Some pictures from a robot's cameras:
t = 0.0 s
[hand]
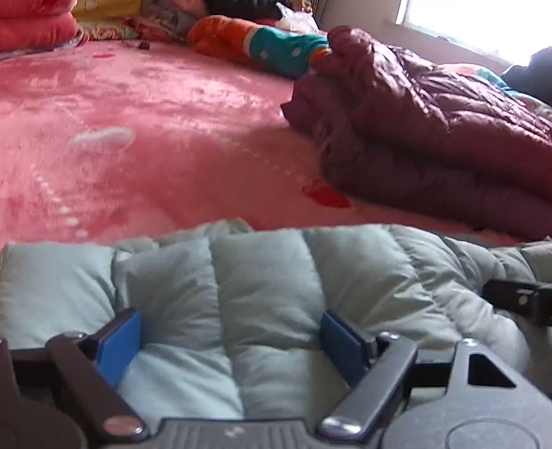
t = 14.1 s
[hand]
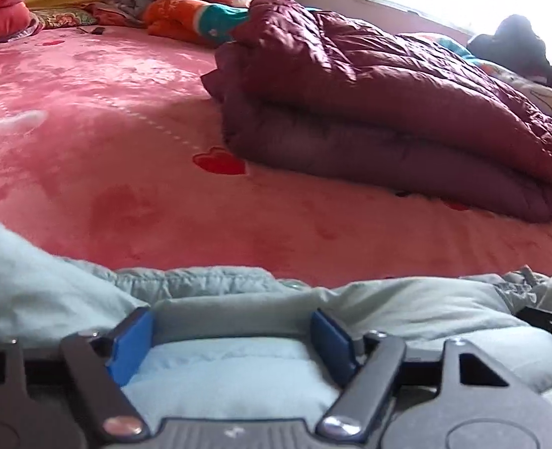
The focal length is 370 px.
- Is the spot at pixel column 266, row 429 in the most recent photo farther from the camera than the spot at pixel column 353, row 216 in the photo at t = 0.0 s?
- No.
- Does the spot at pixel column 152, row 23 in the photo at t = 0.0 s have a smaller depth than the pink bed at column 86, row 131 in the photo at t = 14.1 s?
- No.
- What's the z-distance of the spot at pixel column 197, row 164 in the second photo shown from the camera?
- Approx. 13.0 inches.
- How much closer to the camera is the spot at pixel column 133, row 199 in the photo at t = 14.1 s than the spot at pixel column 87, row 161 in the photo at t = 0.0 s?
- 2.2 inches.
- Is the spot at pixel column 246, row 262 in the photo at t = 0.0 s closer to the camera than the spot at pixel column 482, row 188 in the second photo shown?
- Yes.
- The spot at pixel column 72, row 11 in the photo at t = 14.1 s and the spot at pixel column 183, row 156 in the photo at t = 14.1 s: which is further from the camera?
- The spot at pixel column 72, row 11 in the photo at t = 14.1 s.
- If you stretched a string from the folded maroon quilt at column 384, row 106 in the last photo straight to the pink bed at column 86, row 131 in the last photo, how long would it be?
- Approx. 11.9 inches.
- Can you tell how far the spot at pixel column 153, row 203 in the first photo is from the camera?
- Approx. 11.1 inches.
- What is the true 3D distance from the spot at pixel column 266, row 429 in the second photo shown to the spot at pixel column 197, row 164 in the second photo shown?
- Approx. 11.6 inches.
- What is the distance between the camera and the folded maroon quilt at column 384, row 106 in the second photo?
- Approx. 12.8 inches.
